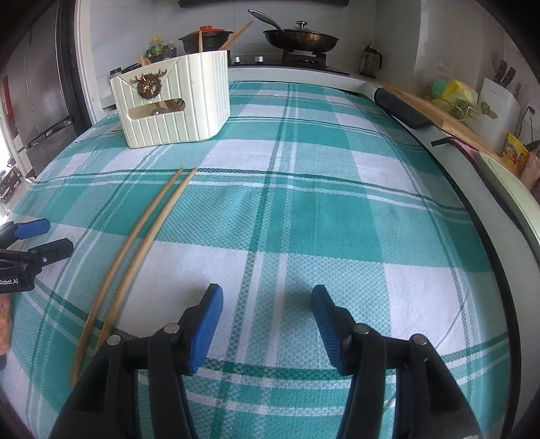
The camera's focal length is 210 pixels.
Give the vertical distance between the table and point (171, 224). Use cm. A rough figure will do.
about 0 centimetres

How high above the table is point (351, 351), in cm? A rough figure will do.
about 4 centimetres

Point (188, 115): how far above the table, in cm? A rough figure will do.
about 4 centimetres

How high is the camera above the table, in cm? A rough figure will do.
about 12 centimetres

